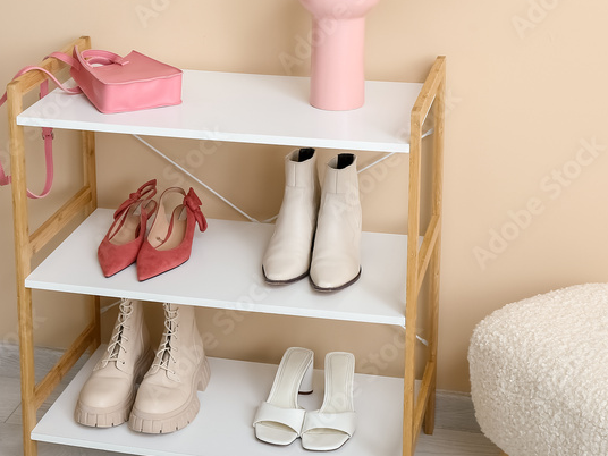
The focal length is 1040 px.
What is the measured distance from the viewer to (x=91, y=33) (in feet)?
7.07

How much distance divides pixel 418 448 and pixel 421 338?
0.77 feet

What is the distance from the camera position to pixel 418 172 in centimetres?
174

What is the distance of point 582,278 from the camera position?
2.16m

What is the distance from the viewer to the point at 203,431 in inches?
82.2

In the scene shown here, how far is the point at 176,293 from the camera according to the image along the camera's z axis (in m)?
1.94

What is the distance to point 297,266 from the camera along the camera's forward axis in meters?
1.97

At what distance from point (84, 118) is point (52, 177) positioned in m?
0.34

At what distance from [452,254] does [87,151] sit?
0.81 m

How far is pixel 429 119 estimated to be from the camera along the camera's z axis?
2103mm

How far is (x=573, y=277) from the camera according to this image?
2.17 metres

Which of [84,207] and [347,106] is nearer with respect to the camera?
[347,106]

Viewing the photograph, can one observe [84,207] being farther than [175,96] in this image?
Yes

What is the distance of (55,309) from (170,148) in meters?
0.50

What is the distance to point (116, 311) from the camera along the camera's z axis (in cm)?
241

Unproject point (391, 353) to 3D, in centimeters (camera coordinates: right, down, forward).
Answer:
(19, 28, 230)

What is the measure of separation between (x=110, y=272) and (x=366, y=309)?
0.51 metres

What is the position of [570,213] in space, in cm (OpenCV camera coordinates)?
(54, -3, 212)

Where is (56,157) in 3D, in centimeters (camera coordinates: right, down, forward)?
(-55, -16, 226)

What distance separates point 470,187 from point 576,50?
35 centimetres

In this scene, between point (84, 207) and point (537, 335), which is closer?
point (537, 335)
